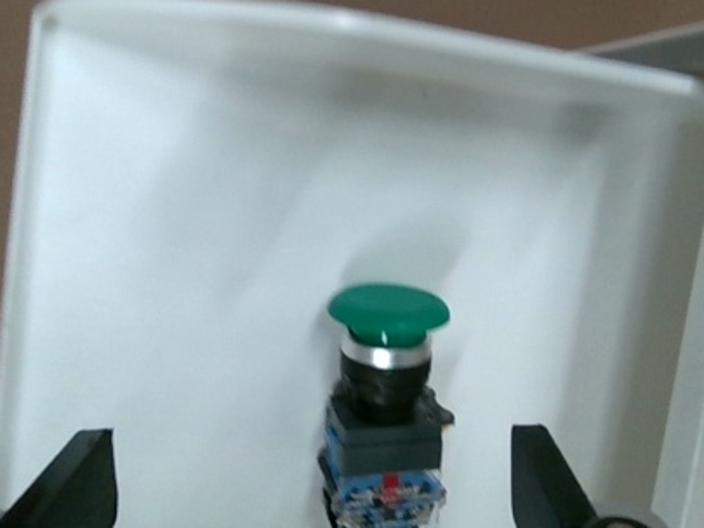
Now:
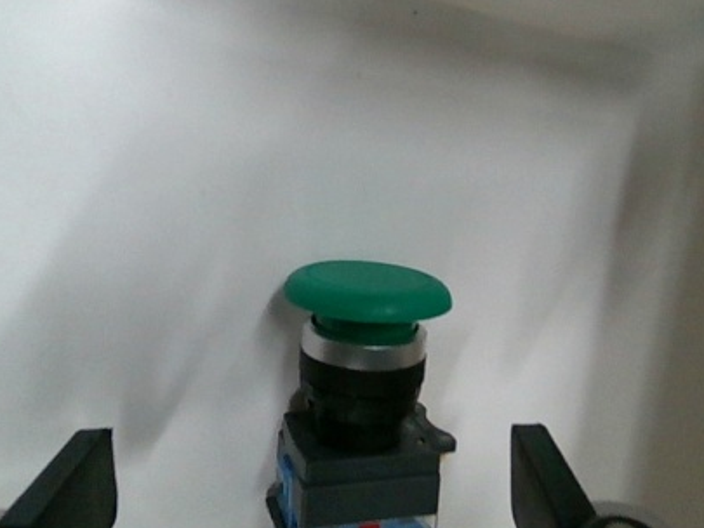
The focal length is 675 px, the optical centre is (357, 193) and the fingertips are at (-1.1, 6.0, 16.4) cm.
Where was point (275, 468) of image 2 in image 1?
[323, 435]
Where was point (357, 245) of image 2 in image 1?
[383, 272]
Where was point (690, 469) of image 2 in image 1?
[645, 443]
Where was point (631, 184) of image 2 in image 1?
[599, 220]
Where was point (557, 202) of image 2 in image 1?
[540, 234]
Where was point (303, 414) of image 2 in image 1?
[343, 396]
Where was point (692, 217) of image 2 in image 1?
[651, 243]
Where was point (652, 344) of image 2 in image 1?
[615, 346]
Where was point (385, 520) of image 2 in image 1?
[402, 472]
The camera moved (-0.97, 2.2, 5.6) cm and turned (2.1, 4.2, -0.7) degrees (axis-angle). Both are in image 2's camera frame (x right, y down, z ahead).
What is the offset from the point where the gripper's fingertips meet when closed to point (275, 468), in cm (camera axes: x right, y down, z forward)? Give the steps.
Match in image 1: (323, 435)
Lens distortion: small
Corrected for the turn = (323, 435) rotated by (-2.1, -4.2, 0.7) degrees = (269, 464)
Disparity in x = 269 - 275 = -6 px, too small to triangulate
Depth ~ 18.0 cm
Right of the camera = (x - centre x) * depth / focal length = (275 - 357) * 18.0 / 675 = -2.2 cm
Down from the camera = (y - centre y) * depth / focal length = (468 - 193) * 18.0 / 675 = 7.3 cm
From the fingertips = (right, down, depth) - fingertips = (-2.2, 7.3, 18.0) - (-1.1, 6.0, 16.4) = (-1.1, 1.3, 1.6) cm
Would closing now pinch that exact spot? maybe
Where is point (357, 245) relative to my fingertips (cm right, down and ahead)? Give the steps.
Match in image 1: (383, 272)
Lens distortion: small
Corrected for the turn = (383, 272) rotated by (-2.1, -4.2, 0.7) degrees = (332, 297)
Disparity in y = 297 - 245 = 52 px
Pixels from centre = 297 - 193 = 104 px
Depth = (focal length * move down - pixels from centre * move ahead) / disparity = (675 * 2.2 - 104 * 5.6) / 52 = (1485 - 582.4) / 52 = 902.6 / 52 = 17.4 cm
Right of the camera = (x - centre x) * depth / focal length = (357 - 357) * 17.4 / 675 = 0.0 cm
Down from the camera = (y - centre y) * depth / focal length = (245 - 193) * 17.4 / 675 = 1.3 cm
From the fingertips = (right, down, depth) - fingertips = (0.0, 1.3, 17.4) - (-1.1, 6.0, 16.4) = (1.1, -4.7, 1.0) cm
Would closing now pinch that exact spot? no
